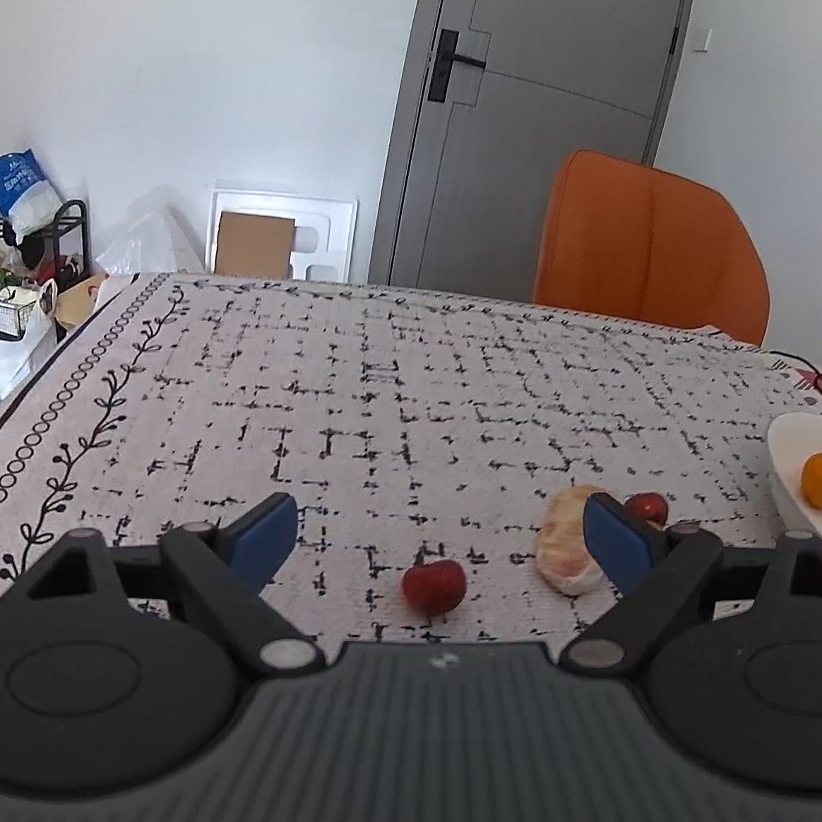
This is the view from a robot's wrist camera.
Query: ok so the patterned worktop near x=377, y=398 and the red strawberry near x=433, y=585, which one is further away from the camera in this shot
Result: The patterned worktop.
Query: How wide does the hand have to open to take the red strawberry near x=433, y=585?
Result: About 2.6cm.
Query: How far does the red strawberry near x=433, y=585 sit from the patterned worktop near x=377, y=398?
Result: About 15.0cm.
